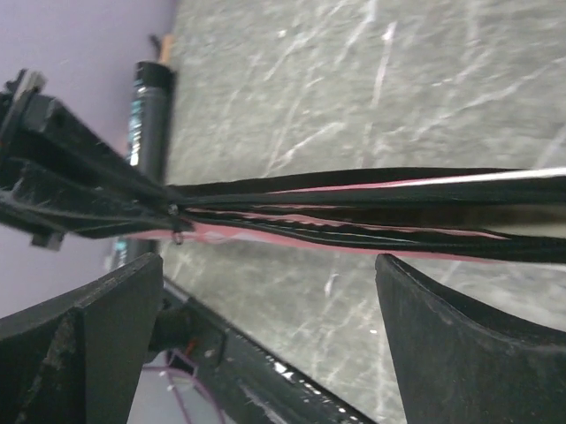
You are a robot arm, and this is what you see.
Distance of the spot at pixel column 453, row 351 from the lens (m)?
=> 0.080
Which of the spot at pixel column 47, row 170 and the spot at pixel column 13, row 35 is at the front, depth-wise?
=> spot at pixel column 47, row 170
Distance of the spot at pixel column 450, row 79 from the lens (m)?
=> 0.382
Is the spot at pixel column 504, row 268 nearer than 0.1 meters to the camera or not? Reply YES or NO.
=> NO
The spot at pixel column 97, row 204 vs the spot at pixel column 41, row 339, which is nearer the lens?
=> spot at pixel column 41, row 339
